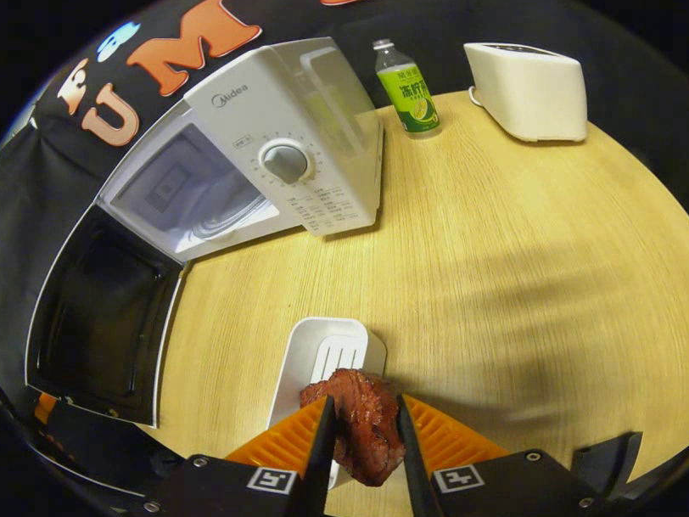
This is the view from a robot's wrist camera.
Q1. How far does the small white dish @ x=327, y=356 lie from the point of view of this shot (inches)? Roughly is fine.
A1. The depth is 9 in.

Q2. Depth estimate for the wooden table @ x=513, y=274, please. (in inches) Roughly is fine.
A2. It's roughly 8 in from the lens.

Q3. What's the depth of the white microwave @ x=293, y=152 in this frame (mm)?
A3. It's 215 mm away.

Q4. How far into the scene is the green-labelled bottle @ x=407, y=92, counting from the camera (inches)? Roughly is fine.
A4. 12 in or so.

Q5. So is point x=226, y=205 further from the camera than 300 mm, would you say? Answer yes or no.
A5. Yes

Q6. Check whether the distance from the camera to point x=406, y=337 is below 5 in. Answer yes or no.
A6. No

